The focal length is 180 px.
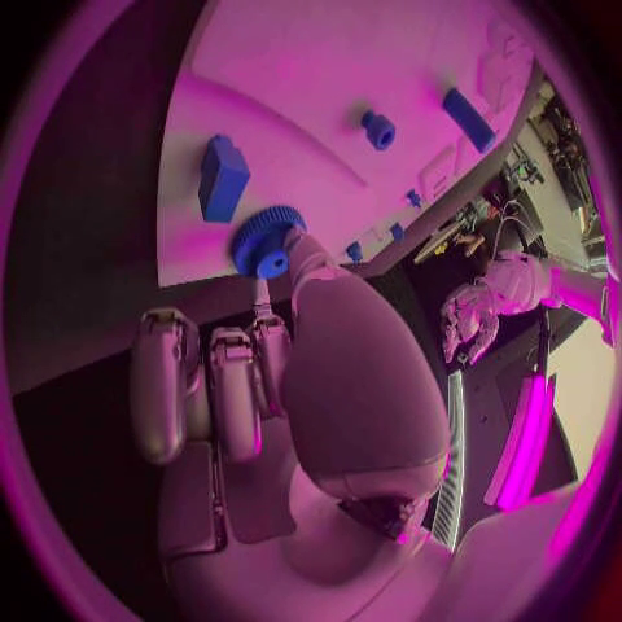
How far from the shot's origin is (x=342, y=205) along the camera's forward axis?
148mm

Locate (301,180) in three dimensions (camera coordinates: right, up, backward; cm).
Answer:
(-0.3, 6.6, -9.9)

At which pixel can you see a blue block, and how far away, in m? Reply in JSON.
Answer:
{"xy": [222, 176], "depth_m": 0.048}

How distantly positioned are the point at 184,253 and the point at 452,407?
266.4cm

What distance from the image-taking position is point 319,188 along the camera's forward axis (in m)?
0.114

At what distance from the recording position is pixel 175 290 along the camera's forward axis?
0.128m

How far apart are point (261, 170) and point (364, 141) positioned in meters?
0.061

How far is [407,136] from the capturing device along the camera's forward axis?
0.090 metres

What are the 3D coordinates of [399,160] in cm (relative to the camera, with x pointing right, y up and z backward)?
(7.9, 10.2, -11.4)

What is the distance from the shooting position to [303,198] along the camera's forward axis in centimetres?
11.7

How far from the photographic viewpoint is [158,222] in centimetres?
6.8

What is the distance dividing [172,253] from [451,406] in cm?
268.9

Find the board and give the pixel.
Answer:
(337, 78)

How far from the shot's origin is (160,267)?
9.1cm

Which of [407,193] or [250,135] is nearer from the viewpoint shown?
[250,135]

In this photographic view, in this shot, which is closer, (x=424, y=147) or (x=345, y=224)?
(x=424, y=147)

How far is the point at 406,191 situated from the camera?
0.589 feet

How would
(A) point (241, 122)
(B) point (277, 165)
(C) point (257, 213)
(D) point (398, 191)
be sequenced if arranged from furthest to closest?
1. (D) point (398, 191)
2. (C) point (257, 213)
3. (B) point (277, 165)
4. (A) point (241, 122)

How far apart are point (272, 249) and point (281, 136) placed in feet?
0.189
